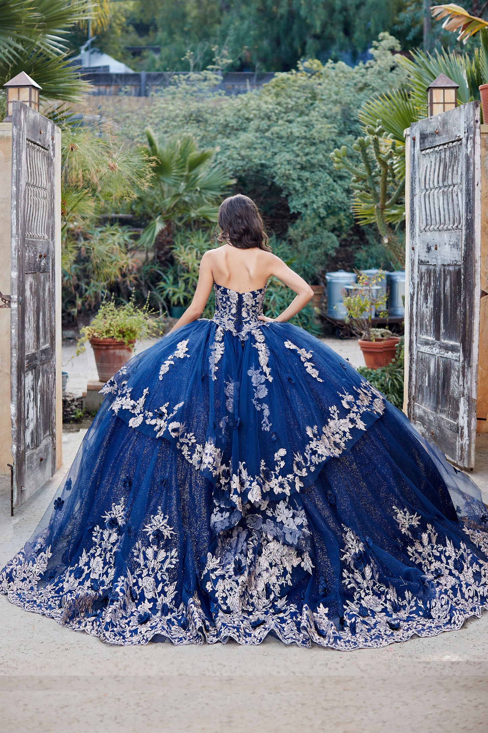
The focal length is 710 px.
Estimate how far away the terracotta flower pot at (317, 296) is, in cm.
1157.8
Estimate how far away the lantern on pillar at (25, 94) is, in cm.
429.3
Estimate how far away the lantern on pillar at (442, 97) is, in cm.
479.3
